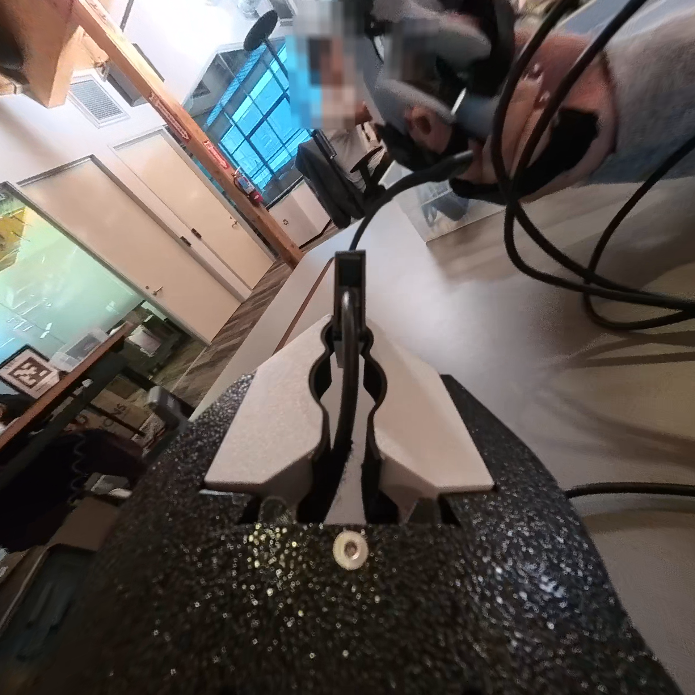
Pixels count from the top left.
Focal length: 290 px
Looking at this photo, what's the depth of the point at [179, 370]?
410.7 cm
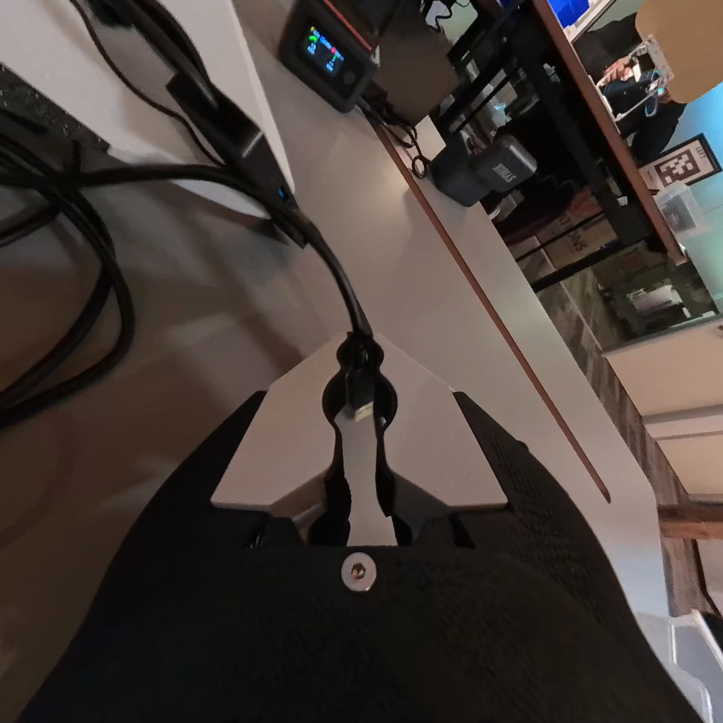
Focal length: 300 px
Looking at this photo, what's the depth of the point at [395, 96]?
37.5 cm
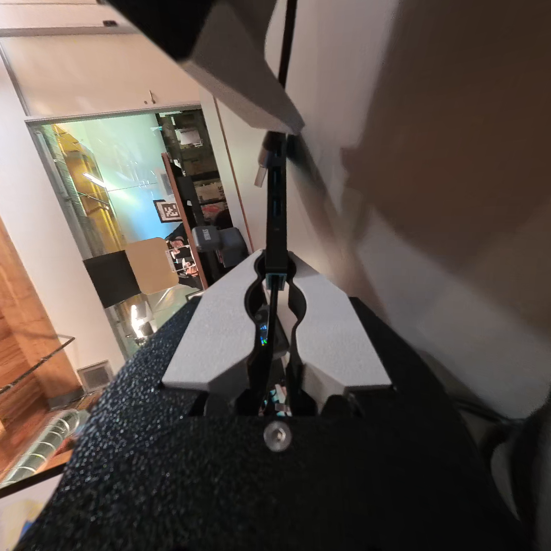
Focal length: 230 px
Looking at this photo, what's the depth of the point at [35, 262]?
304.8 cm
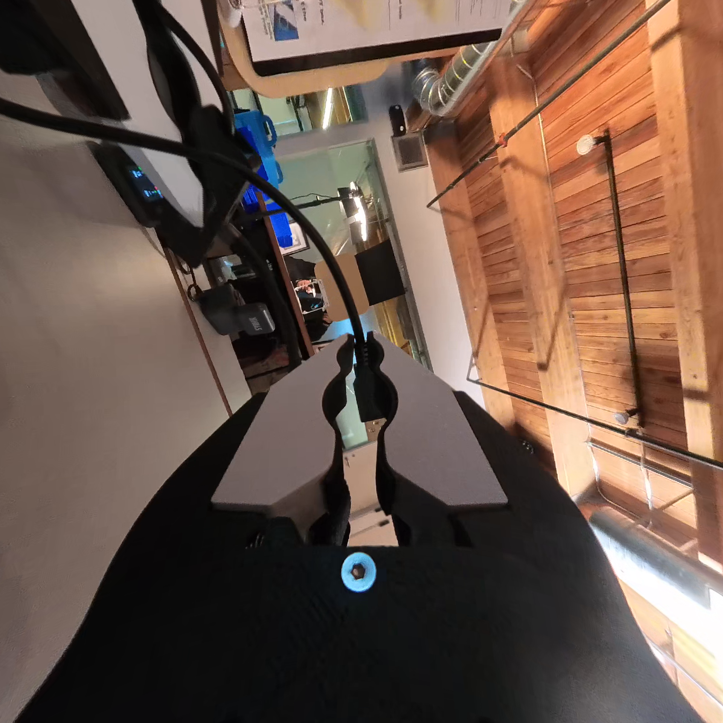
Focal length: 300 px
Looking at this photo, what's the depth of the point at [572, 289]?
294.8 cm
